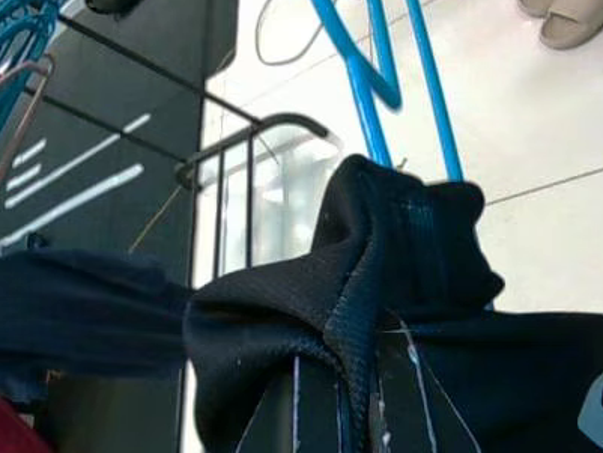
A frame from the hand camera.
**Compare pixel (575, 330) with pixel (23, 42): which one is closer to the camera?**
Pixel (575, 330)

**how much further is pixel (569, 23) than pixel (545, 386) from the cam
(Unit: m)**
About 0.977 m

**Depth reading at pixel (45, 343) in m?**
About 0.926 m

